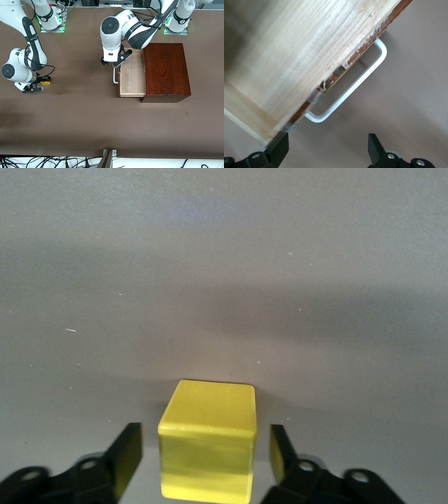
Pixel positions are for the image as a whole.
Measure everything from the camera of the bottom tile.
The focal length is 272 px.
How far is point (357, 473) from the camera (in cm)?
10.2
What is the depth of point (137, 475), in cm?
21.1
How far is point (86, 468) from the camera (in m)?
0.107
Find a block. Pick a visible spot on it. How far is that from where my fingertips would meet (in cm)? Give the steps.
Where the fingertips would meet: pixel (208, 435), depth ≈ 16.4 cm
Block: pixel (208, 447), depth ≈ 13.8 cm
Forward = object depth - fingertip depth = 13.8 - 16.4 = -2.6 cm
Right of the fingertips ≈ 0.2 cm
Down from the fingertips ≈ -0.3 cm
Straight-line distance = √(forward² + right² + down²) = √((-2.6)² + 0.2² + (-0.3)²) = 2.6 cm
